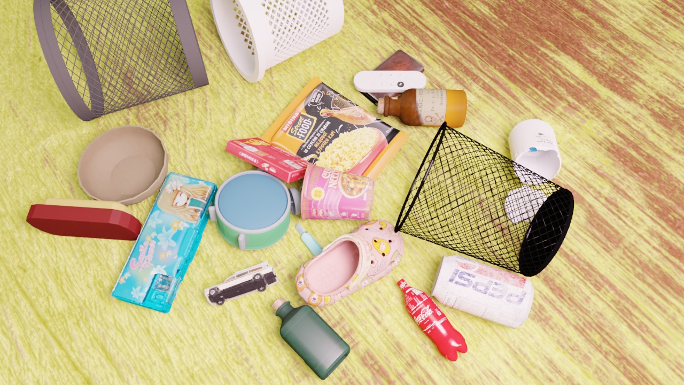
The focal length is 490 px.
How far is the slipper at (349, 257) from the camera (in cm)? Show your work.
Opposite edges: (297, 291), (401, 235)
Actual size parallel to the image plane ≈ 18.2 cm
Apparent size = √((401 − 297)² + (291 − 235)²) = 118 px
Distance from the camera = focal length × actual size / apparent size = 490 × 18.2 / 118 = 75.6 cm
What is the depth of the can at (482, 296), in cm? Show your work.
Opposite edges: (435, 274), (531, 306)
Actual size parallel to the image plane ≈ 15.2 cm
Apparent size = √((531 − 435)² + (306 − 274)²) = 101 px
Distance from the camera = focal length × actual size / apparent size = 490 × 15.2 / 101 = 73.7 cm
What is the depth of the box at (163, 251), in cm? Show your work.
Opposite edges: (197, 178), (139, 306)
Actual size parallel to the image plane ≈ 23.1 cm
Apparent size = √((197 − 139)² + (306 − 178)²) = 141 px
Distance from the camera = focal length × actual size / apparent size = 490 × 23.1 / 141 = 80.3 cm
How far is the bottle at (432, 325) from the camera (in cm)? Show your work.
Opposite edges: (401, 278), (461, 352)
Actual size parallel to the image plane ≈ 14.5 cm
Apparent size = √((461 − 401)² + (352 − 278)²) = 95 px
Distance from the camera = focal length × actual size / apparent size = 490 × 14.5 / 95 = 74.8 cm
